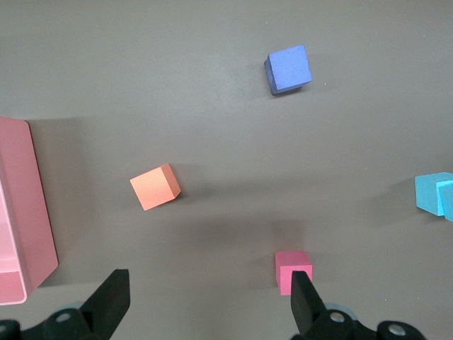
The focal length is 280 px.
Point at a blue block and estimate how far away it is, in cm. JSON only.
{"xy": [287, 65], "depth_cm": 44.0}
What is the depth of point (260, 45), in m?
0.491
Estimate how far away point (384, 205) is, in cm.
53.8
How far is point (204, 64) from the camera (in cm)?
49.6
